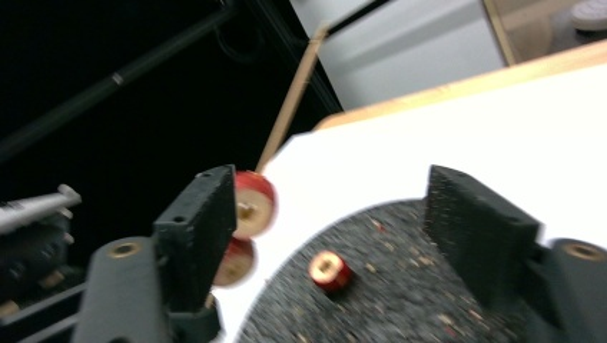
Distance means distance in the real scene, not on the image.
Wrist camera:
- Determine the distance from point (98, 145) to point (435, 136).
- 126.6 cm
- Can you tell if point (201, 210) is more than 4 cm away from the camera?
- yes
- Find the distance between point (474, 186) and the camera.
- 8.2 cm
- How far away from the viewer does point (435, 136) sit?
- 34.8 cm
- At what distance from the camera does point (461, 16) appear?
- 131.3 cm
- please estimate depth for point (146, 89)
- 129.8 cm
